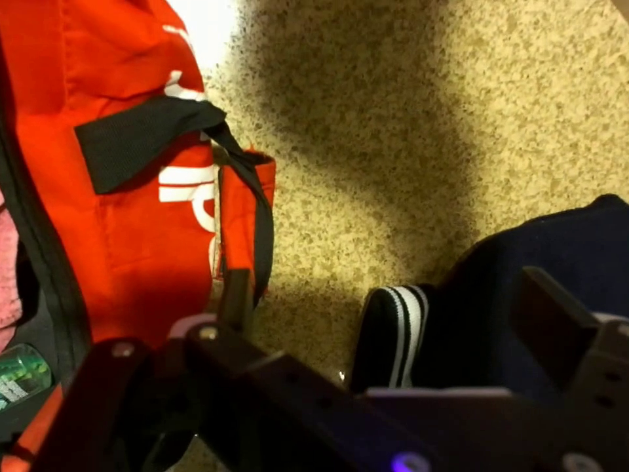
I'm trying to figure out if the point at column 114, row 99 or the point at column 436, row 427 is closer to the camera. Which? point at column 436, row 427
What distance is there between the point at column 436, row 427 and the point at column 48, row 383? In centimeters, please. 33.1
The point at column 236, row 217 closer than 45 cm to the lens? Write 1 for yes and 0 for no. 1
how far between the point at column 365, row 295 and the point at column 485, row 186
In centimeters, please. 13.4
